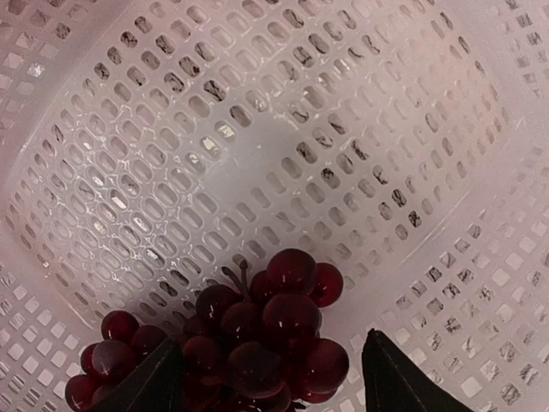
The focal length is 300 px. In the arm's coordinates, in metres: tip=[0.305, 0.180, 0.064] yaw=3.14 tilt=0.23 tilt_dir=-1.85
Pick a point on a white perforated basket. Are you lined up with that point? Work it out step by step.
White perforated basket: at (184, 137)
Where the gripper would land: (271, 353)
Error right in the picture ≈ -0.033 m
Error up in the picture ≈ 0.072 m
Picture right, in the arm's axes = (cos(yaw), sin(yaw)) = (cos(3.14), sin(3.14)) = (-1.000, 0.002)
Picture up, in the arm's axes = (-sin(yaw), cos(yaw)) = (-0.002, -1.000)
Move = error right × picture right + error up × picture up = -0.033 × (-1.000, 0.002) + 0.072 × (-0.002, -1.000) = (0.033, -0.072) m
Target = tip + move = (0.305, 0.180) + (0.033, -0.072) = (0.338, 0.108) m
Distance to move = √(0.033² + (-0.072)²) = 0.079 m
Lined up (within 0.02 m)? 0.079 ≥ 0.02, so no
